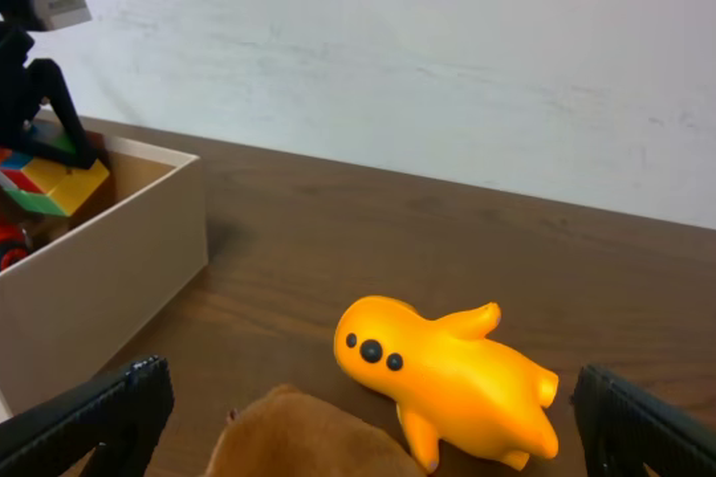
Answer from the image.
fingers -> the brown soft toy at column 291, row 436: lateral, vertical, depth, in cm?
3.6cm left / 9.3cm down / 6.7cm forward.
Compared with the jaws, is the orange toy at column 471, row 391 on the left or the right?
Right.
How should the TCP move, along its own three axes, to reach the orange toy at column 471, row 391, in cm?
5.6cm right / 10.4cm down / 10.7cm forward.
